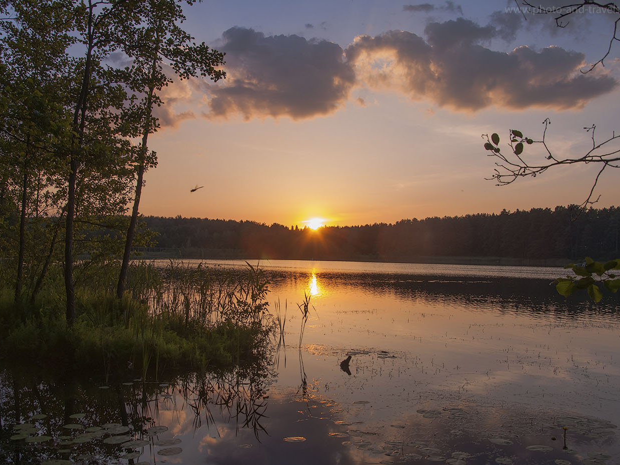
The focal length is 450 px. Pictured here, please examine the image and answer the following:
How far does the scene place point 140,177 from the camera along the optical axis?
14.1 meters

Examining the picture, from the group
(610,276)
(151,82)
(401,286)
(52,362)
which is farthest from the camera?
(401,286)

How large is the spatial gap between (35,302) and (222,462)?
31.7 ft

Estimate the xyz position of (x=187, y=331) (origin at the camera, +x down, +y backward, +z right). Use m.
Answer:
(3.04, -13.56, -3.74)

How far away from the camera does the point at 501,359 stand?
13.8 m

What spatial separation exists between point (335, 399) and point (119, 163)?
6.72 metres

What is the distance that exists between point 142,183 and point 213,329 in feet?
17.1

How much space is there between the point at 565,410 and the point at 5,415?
10580 millimetres

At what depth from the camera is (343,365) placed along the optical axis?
1228cm

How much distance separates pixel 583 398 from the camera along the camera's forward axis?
10085 mm

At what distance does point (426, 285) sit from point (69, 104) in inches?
1339

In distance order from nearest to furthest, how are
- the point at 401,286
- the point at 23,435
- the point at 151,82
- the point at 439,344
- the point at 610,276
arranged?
the point at 610,276 → the point at 23,435 → the point at 151,82 → the point at 439,344 → the point at 401,286

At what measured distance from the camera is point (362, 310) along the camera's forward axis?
23.9 meters

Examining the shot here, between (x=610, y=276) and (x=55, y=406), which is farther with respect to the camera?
(x=55, y=406)

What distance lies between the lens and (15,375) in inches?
393

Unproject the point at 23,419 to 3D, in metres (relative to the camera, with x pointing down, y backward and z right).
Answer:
(3.18, -7.45, -4.87)

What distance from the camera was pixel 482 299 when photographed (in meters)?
29.8

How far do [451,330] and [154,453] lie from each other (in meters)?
14.6

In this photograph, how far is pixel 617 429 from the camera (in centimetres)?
824

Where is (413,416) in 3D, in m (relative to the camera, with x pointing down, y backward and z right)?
(3.52, -8.61, 1.97)

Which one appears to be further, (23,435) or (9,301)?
(9,301)

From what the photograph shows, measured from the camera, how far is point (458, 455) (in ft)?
22.5

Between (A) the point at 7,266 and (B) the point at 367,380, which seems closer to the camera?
(B) the point at 367,380
